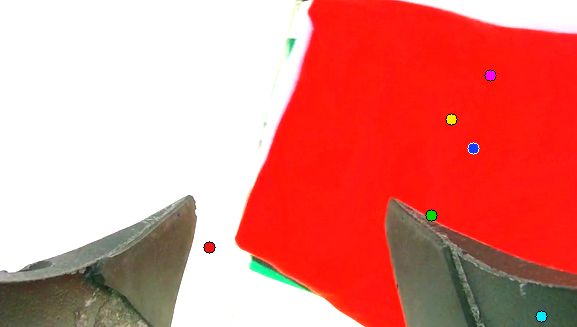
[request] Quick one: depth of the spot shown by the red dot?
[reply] 376 mm
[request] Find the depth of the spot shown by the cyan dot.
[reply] 56 mm
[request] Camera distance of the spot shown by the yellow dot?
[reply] 200 mm
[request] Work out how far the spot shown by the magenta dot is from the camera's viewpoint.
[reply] 192 mm
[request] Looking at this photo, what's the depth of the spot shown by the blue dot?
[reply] 194 mm
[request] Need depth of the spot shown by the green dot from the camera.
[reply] 205 mm
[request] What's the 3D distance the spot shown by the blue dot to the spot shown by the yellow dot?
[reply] 22 mm
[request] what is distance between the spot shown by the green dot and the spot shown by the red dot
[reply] 258 mm
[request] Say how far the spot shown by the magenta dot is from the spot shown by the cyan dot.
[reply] 175 mm
